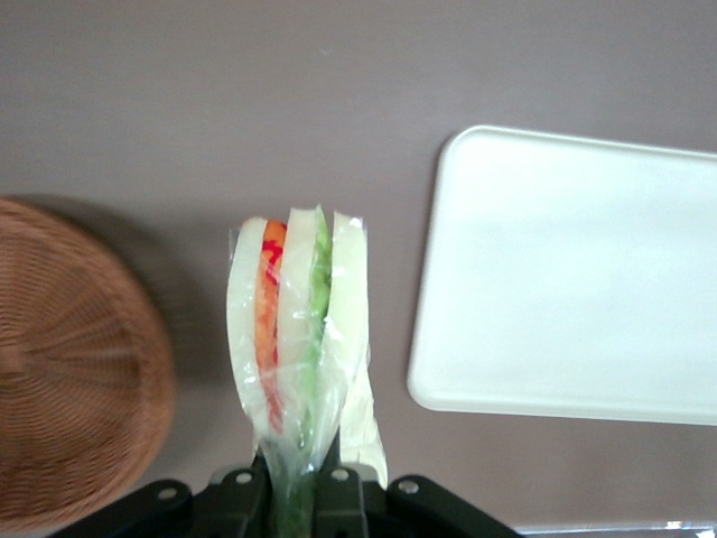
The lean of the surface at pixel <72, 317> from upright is 89 degrees.
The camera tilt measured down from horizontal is 77 degrees.
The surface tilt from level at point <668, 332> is 0 degrees.
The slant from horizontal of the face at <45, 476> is 58 degrees.
